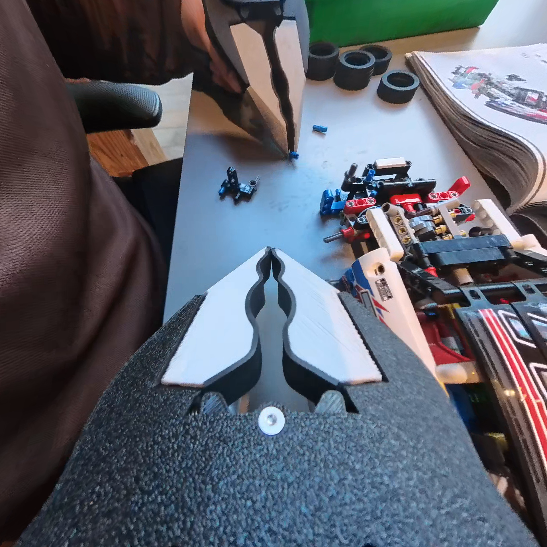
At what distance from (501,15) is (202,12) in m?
0.466

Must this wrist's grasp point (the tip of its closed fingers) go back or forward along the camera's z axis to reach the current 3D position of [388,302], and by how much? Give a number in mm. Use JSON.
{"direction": "back", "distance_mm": 30}

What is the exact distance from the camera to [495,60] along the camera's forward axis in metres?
0.286

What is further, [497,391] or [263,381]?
[263,381]

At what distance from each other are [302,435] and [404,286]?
104 mm

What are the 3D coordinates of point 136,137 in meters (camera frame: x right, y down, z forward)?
(-0.483, -0.482, 0.811)

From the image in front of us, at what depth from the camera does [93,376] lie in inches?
6.75

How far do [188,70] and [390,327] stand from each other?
1.136ft

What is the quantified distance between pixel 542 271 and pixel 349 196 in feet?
0.421

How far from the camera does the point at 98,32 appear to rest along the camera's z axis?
23.4cm

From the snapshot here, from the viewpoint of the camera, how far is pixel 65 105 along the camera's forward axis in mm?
163

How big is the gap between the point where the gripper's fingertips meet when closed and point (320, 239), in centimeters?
5.9

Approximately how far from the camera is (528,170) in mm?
180

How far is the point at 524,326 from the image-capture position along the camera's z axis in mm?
92

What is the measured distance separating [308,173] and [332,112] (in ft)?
0.333

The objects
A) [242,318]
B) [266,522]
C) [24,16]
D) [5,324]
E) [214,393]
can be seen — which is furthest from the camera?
[24,16]

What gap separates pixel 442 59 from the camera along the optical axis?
0.278 m

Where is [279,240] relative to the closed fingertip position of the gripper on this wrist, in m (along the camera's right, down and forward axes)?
(0.005, -0.014, 0.041)

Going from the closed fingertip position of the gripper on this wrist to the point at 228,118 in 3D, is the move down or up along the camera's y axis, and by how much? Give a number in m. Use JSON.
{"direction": "up", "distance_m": 0.163}

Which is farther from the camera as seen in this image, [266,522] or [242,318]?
[242,318]

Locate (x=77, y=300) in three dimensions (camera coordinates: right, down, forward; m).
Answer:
(-0.135, 0.018, 0.159)

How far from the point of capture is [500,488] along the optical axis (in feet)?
0.253

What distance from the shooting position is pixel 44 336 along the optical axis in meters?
0.137

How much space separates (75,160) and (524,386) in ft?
0.888

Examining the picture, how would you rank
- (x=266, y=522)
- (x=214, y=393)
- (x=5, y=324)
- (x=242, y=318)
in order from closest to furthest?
(x=266, y=522) < (x=214, y=393) < (x=242, y=318) < (x=5, y=324)

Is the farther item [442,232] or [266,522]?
[442,232]

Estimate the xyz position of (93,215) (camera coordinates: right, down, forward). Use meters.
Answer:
(-0.141, -0.045, 0.180)
